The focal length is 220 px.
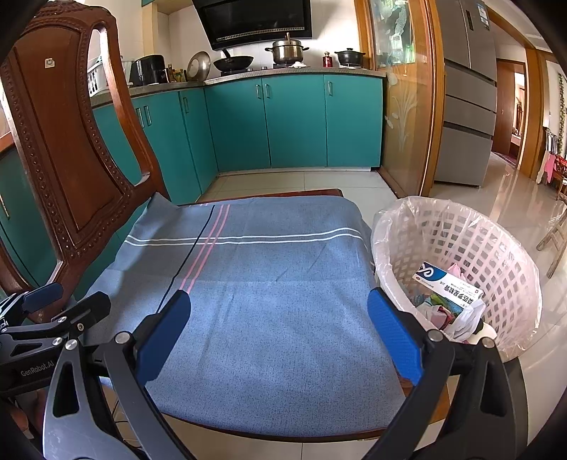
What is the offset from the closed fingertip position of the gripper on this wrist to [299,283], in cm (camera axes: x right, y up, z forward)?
(2.1, -2.8, 12.7)

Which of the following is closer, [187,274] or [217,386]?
[217,386]

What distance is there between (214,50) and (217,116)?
2.536 ft

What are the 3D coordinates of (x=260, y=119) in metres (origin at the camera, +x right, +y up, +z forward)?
(-0.143, 0.776, 1.386)

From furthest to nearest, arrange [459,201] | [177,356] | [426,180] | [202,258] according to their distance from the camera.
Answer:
[459,201], [426,180], [202,258], [177,356]

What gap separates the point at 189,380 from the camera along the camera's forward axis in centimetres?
16.4

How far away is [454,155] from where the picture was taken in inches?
46.98

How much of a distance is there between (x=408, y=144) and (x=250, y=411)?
1.34m

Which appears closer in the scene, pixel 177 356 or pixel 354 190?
pixel 177 356

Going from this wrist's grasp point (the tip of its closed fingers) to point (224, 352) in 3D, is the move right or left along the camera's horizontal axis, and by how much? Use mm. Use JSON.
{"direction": "left", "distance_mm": 59}

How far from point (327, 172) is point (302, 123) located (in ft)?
1.34

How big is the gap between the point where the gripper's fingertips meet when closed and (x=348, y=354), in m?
0.11

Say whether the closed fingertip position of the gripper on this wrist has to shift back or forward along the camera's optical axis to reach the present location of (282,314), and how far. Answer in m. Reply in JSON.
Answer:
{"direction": "forward", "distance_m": 0.096}

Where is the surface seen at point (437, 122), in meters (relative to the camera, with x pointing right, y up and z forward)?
(0.761, 0.525, 0.762)

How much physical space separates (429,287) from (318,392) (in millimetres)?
248

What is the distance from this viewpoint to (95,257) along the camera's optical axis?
24.5 centimetres

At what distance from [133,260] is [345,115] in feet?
4.90

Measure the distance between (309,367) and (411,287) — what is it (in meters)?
0.30

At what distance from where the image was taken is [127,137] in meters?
0.35

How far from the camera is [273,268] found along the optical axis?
284 millimetres

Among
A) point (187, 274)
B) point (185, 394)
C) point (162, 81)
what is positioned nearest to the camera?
point (185, 394)

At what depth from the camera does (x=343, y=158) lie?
4.988ft

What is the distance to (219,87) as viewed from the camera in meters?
1.24

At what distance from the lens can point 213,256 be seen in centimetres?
31.7

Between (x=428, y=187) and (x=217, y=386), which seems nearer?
(x=217, y=386)

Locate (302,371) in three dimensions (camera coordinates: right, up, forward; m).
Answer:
(0.020, -0.130, 0.170)

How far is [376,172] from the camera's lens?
61.07 inches
